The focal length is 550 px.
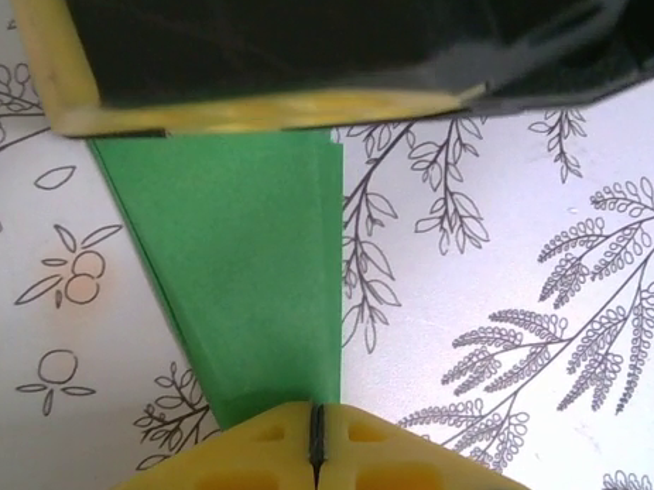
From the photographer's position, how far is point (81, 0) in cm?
5.0

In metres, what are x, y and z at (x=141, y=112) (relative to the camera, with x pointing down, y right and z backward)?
(-0.014, -0.019, -0.055)

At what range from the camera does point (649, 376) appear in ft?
0.388

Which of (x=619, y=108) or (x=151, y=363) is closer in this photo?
(x=151, y=363)

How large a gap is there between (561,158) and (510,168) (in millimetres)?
13

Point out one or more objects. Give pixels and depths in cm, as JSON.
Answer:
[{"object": "green paper", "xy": [252, 277], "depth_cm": 9.0}]

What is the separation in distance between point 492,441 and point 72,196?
0.289 feet

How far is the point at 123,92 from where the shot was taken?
50 mm

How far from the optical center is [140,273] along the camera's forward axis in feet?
0.299

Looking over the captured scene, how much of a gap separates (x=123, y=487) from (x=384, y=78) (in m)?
0.057

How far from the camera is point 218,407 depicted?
0.300 ft

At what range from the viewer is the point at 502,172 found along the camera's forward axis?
0.113m

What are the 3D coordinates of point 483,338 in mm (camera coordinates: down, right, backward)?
(18, 30, -108)

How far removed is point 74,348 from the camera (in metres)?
0.087

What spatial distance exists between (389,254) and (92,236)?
5.3 cm

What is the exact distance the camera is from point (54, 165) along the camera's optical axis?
0.089 meters

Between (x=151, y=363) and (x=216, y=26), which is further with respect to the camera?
(x=151, y=363)

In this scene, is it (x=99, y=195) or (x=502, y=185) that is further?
(x=502, y=185)
